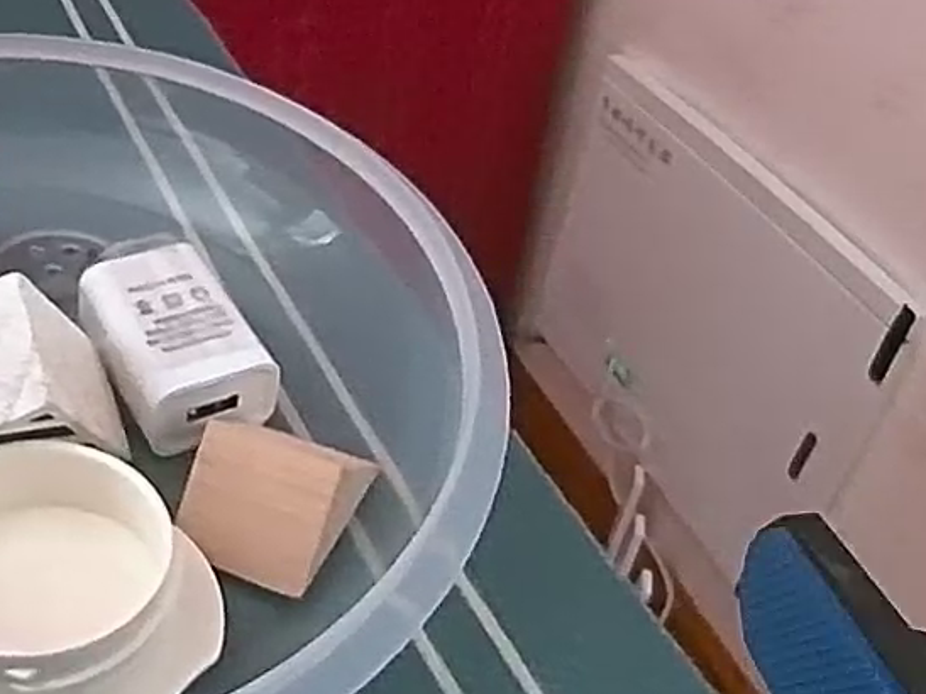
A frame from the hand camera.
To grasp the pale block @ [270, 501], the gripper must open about 32 mm.
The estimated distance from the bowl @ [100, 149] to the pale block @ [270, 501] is 132 mm.
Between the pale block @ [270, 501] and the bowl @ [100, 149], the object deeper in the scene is the bowl.
